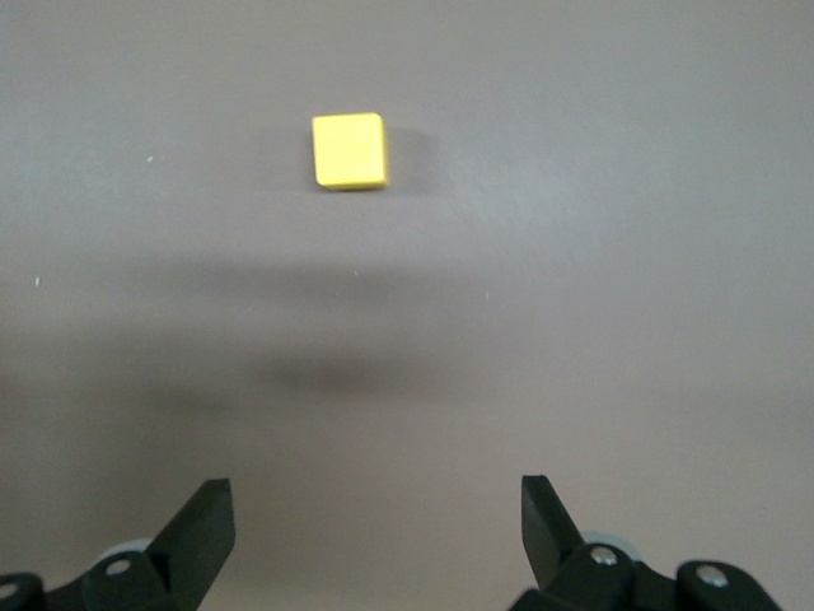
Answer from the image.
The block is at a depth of 14.2 inches.
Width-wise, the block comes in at 2.1 inches.
